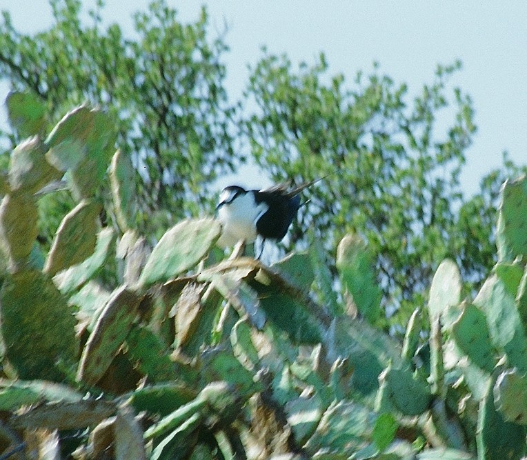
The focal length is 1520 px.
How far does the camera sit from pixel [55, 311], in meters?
Maybe 3.812 meters.

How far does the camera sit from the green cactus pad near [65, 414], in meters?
Maybe 3.545 meters.

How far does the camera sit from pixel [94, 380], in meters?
Maybe 3.841 meters.

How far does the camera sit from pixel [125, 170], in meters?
Maybe 4.783 meters.

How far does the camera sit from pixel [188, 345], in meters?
Maybe 4.146 meters.

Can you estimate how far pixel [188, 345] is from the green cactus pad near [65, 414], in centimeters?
About 66.5 centimeters.

